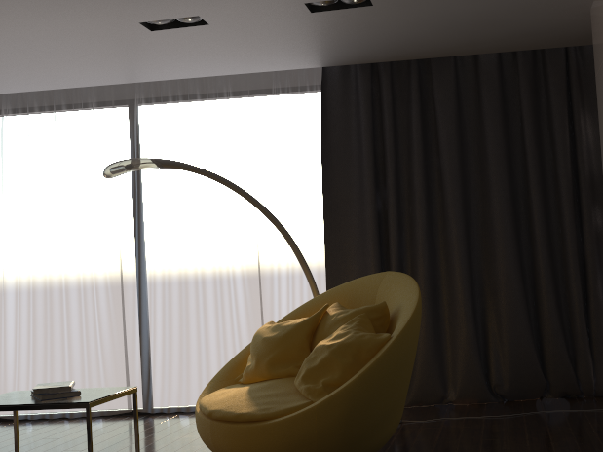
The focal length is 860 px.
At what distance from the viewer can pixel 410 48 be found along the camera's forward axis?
5.77 m

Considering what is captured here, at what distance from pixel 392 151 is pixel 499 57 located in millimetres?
1024

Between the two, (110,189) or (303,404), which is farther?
(110,189)

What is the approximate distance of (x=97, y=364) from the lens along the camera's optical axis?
6836mm

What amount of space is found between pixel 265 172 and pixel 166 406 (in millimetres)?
1975

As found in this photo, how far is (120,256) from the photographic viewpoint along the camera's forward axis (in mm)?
6823

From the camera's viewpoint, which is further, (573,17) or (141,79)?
(141,79)

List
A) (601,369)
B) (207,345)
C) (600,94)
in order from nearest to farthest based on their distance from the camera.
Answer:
(600,94) < (601,369) < (207,345)

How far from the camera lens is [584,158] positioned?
19.6ft

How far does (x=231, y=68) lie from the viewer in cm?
610

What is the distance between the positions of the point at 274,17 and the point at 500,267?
2446 mm

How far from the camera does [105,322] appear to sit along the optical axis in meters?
6.82

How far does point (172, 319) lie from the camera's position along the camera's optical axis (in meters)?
6.72

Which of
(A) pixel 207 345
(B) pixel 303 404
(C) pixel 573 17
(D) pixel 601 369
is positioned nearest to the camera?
(B) pixel 303 404

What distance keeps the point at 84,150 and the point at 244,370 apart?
290 cm

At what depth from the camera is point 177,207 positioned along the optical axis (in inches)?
268

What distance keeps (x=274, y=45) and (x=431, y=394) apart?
2.72m

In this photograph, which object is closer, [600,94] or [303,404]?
[303,404]

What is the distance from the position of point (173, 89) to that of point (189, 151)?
51 centimetres

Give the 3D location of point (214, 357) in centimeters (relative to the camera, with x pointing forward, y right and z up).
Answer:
(669, -67, -103)

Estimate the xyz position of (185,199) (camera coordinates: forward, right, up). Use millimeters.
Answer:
(6785, -905, 210)

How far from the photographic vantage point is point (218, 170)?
678 centimetres

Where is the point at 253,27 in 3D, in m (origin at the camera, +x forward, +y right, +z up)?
(5.14, -0.28, 1.18)
